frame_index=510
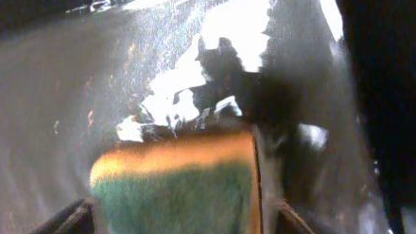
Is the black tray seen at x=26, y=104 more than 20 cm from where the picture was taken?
nope
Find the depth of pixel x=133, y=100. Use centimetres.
~11.4 cm
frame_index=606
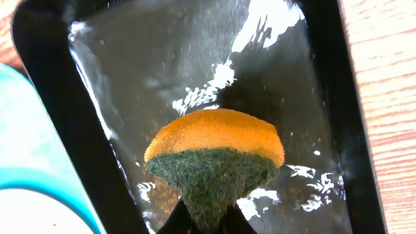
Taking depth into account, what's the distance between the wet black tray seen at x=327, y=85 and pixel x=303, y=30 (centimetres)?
~3.9 cm
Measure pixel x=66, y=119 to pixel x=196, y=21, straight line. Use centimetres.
~11.7 cm
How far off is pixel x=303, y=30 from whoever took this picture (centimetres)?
~14.0 cm
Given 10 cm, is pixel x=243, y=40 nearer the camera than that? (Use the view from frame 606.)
nope
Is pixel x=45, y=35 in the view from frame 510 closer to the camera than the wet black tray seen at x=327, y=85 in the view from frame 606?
yep
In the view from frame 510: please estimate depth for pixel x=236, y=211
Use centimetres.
~8.9 cm
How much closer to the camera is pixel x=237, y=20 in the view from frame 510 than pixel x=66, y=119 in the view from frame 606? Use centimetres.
4.5 cm
